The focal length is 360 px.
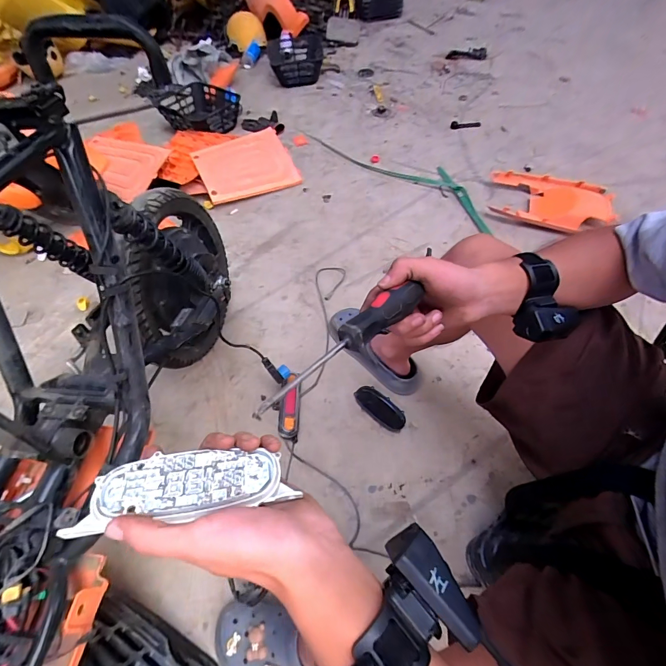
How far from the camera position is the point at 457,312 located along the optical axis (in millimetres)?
373

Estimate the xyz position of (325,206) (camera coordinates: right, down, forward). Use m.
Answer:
(-0.029, -0.463, 1.304)

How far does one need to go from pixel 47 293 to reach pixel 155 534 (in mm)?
1200

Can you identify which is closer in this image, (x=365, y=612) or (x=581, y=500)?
(x=365, y=612)

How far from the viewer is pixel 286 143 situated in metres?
1.634

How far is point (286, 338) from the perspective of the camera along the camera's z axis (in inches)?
37.72

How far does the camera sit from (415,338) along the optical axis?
369 mm

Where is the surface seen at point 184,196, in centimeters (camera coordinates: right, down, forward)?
(-31.6, -29.0, 75.6)

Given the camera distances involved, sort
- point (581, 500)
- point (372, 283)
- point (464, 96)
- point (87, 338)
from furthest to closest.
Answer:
point (464, 96)
point (372, 283)
point (87, 338)
point (581, 500)

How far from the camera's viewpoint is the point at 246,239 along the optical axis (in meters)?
1.212

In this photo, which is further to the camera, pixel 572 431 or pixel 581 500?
pixel 572 431

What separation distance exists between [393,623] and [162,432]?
76.0 cm

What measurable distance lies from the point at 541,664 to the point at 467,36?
2.931 metres

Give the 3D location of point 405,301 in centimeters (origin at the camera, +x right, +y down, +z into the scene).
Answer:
(6.8, -2.9, 33.4)

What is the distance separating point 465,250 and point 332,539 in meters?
0.381

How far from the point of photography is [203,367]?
2.953 ft

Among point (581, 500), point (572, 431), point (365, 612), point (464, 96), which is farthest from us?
point (464, 96)

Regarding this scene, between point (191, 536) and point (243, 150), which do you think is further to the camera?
point (243, 150)

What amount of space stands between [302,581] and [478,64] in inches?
100.37

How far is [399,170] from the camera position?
1450 millimetres

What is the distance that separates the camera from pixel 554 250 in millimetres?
401

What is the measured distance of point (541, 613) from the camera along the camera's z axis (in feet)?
1.066

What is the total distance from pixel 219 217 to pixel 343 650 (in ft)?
4.222
